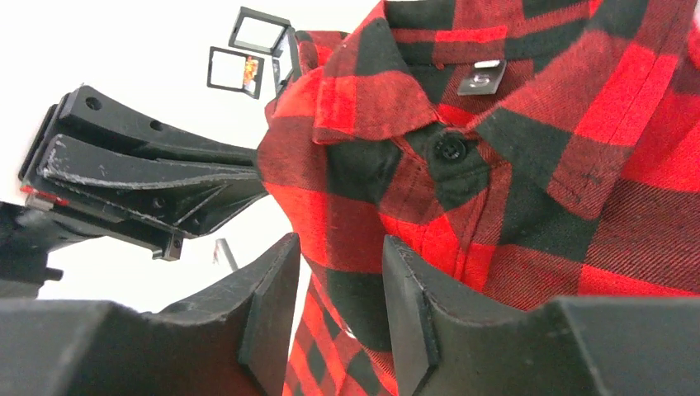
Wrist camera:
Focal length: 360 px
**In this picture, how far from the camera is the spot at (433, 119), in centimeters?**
16.6 centimeters

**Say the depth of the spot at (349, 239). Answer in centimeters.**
17.9 centimeters

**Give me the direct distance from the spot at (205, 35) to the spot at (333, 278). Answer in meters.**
0.649 meters

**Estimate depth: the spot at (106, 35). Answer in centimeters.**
59.3 centimeters

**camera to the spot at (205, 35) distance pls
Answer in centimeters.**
66.3 centimeters

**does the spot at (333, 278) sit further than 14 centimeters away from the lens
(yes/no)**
yes

